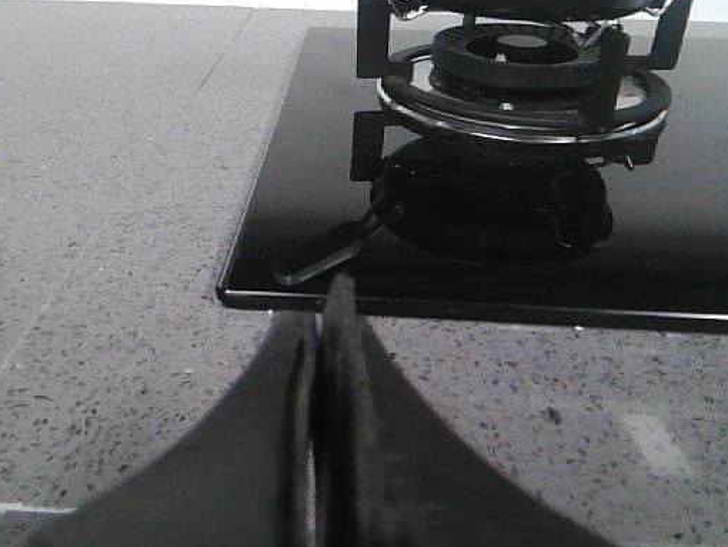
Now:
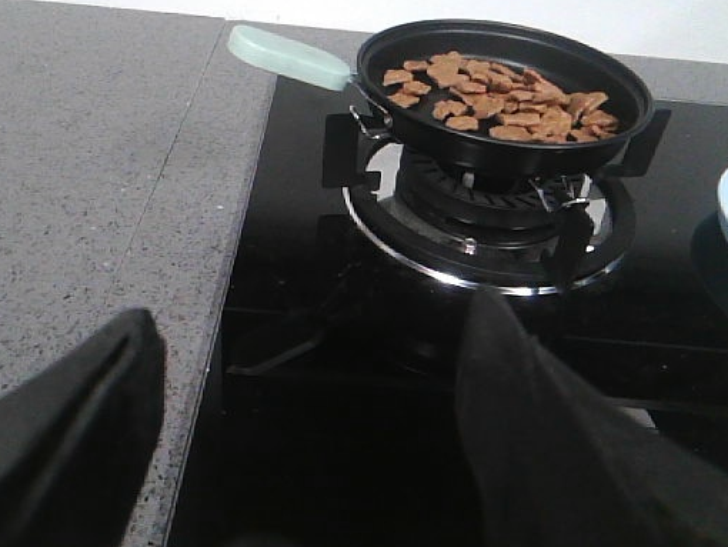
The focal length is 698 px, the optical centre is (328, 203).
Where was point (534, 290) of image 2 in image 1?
[573, 139]
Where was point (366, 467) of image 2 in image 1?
[416, 243]
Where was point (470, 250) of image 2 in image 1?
[506, 109]
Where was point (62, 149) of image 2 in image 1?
[105, 74]
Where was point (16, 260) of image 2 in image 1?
[64, 135]
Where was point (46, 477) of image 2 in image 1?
on the gripper
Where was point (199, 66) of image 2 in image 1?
[232, 29]
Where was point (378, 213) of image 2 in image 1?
[413, 91]
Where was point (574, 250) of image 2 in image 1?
[611, 86]
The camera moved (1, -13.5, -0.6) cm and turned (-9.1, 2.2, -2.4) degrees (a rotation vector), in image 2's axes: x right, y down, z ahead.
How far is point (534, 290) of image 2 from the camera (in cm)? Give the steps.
Match in image 1: (573, 139)
Lens distortion: small
Corrected for the turn = (573, 139) rotated by (9.1, -2.2, 2.4) degrees = (554, 36)
Shift in y = 36 - 290 = -254 px
Pixels from centre = 36 - 203 = -167 px
Depth = (focal length * move down - pixels from centre * move ahead) / shift = (698 * (-13.5) - (-167) * (-0.6)) / (-254) = (-9423 - 100.2) / (-254) = -9523.2 / (-254) = 37.5 cm
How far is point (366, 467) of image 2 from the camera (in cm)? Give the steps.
Match in image 1: (416, 243)
Lens distortion: small
Corrected for the turn = (416, 243) rotated by (9.1, -2.2, 2.4) degrees = (390, 135)
Shift in y = 135 - 467 = -332 px
Pixels from centre = 135 - 203 = -68 px
Depth = (focal length * move down - pixels from centre * move ahead) / shift = (698 * (-13.5) - (-68) * (-0.6)) / (-332) = (-9423 - 40.8) / (-332) = -9463.8 / (-332) = 28.5 cm
